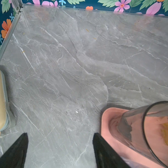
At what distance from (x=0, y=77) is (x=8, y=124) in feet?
0.43

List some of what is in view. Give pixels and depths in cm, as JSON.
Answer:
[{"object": "smoky grey tumbler", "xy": [165, 131], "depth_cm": 21.7}]

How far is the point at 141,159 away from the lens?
268 millimetres

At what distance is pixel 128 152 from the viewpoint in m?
0.27

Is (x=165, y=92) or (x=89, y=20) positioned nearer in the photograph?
(x=165, y=92)

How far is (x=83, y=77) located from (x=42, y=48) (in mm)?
184

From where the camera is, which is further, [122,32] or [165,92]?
[122,32]

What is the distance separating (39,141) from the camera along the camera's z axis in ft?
0.76

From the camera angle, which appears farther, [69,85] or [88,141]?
[69,85]

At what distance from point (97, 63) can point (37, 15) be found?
1.080 feet

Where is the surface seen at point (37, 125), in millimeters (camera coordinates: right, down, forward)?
(-133, 111, 244)

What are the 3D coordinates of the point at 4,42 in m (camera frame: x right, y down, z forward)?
(-0.350, -0.174, 0.350)

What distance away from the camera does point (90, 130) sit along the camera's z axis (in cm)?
26.9

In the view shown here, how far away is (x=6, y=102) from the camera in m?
0.22

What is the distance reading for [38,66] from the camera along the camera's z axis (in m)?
0.30

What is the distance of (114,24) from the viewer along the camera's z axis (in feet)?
1.36

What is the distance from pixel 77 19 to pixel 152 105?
387 mm

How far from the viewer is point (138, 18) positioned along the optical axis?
0.44 meters
